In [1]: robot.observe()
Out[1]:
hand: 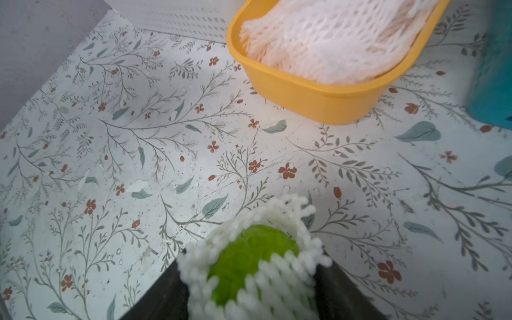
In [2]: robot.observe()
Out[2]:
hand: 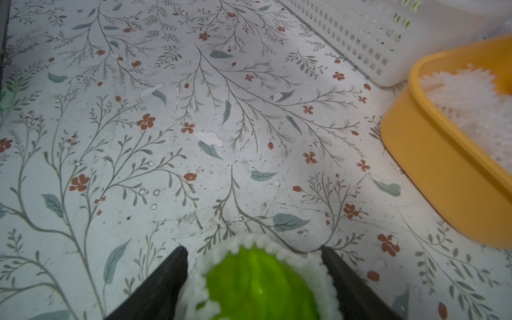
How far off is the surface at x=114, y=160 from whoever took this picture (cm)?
17.2 cm

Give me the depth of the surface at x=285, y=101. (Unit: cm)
22.2 cm

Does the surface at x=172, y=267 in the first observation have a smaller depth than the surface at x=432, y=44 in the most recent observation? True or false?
true

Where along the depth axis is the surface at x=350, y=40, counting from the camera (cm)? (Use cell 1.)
14.1 cm

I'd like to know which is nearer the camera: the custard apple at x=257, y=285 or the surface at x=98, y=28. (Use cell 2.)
the custard apple at x=257, y=285

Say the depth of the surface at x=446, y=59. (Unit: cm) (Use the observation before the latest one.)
18.0 cm

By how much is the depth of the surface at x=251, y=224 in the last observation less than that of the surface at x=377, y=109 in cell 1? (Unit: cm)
2.9 cm

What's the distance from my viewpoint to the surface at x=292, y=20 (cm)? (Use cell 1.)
15.7 cm

